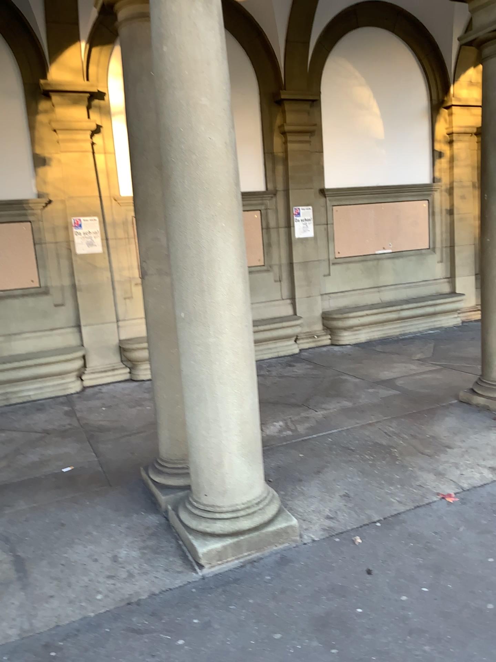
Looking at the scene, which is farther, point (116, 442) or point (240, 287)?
point (116, 442)

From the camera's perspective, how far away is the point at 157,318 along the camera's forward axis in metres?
3.37

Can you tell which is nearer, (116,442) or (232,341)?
(232,341)

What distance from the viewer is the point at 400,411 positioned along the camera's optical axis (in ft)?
15.7

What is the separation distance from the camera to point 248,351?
2918 millimetres

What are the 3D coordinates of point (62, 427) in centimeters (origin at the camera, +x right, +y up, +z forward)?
(-167, -93, 495)

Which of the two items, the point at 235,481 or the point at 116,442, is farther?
the point at 116,442

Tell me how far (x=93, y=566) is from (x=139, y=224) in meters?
1.94

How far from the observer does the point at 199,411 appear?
2840mm

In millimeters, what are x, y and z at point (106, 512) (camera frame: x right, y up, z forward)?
(-879, -1173, 3418)

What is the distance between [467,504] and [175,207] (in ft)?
7.70

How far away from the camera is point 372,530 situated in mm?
3008

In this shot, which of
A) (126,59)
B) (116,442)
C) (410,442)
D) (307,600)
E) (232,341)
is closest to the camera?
(307,600)

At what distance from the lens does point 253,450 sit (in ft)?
9.73

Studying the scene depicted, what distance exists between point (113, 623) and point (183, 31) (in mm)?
2702

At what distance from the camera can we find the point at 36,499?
367cm

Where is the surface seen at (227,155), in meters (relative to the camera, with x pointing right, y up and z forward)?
(-0.10, 0.83, 2.70)

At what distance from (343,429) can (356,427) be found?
0.39 ft

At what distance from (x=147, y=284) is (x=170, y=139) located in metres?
1.05

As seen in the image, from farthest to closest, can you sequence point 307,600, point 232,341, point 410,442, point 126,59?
point 410,442
point 126,59
point 232,341
point 307,600

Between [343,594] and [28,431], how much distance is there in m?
3.31

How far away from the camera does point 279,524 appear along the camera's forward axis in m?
2.94

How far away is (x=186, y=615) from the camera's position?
2.43m
